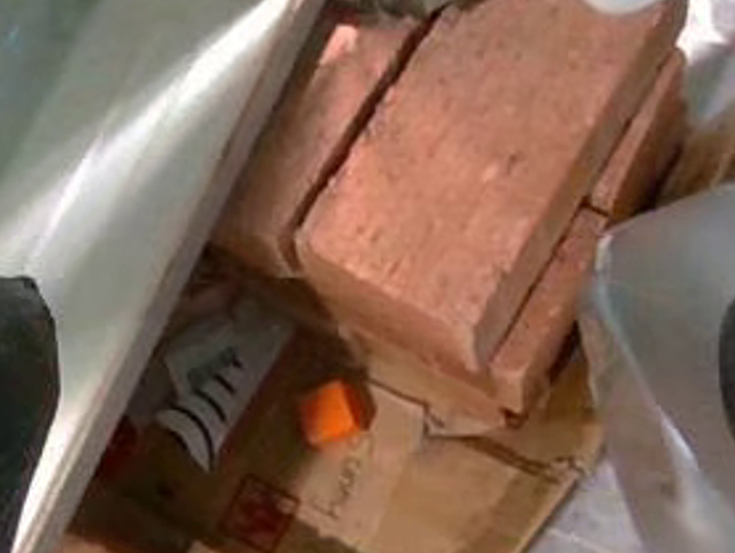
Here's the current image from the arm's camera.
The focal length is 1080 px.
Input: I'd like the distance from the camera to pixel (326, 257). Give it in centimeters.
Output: The camera is 47.5 centimeters from pixel (326, 257).
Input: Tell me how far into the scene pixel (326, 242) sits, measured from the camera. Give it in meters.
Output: Somewhere near 0.472 meters.
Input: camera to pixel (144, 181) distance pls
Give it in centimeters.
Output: 44.2 centimeters from the camera.
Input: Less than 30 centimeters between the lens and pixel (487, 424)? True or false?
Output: false
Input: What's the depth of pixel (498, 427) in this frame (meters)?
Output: 0.596 meters.
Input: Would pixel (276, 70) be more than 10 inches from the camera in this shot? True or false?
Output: true
